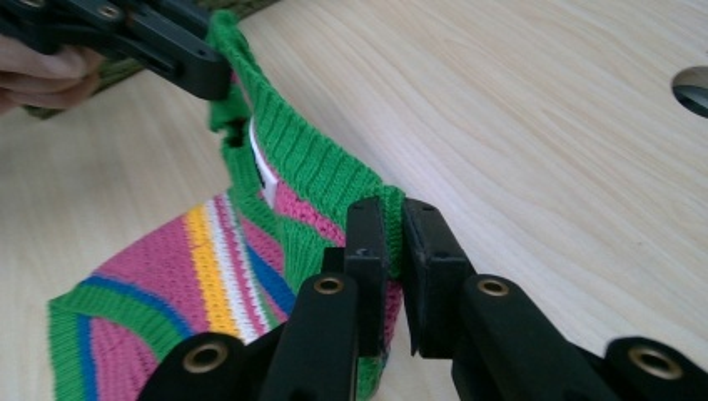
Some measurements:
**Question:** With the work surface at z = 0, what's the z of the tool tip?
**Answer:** ~0.104 meters.

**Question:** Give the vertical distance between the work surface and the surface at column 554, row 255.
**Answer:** ~0.000 meters.

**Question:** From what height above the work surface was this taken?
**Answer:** ~0.208 meters.

